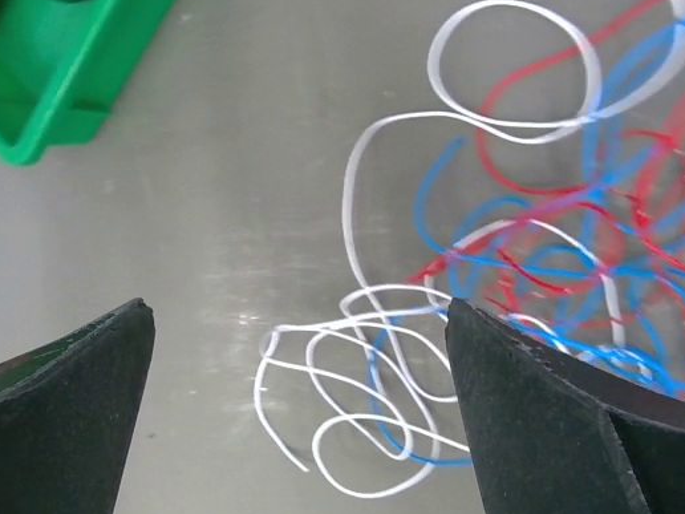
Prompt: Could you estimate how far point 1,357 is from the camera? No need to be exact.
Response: 41 centimeters

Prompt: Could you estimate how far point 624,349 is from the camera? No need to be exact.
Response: 27 centimeters

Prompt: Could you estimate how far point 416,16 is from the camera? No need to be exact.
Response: 27 centimeters

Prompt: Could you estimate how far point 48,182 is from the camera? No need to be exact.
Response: 37 centimeters

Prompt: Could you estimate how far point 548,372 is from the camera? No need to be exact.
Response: 10 centimeters

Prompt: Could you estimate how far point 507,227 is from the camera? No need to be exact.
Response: 27 centimeters

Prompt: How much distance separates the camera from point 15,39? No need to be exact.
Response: 35 centimeters

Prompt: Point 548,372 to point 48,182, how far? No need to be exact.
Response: 38 centimeters

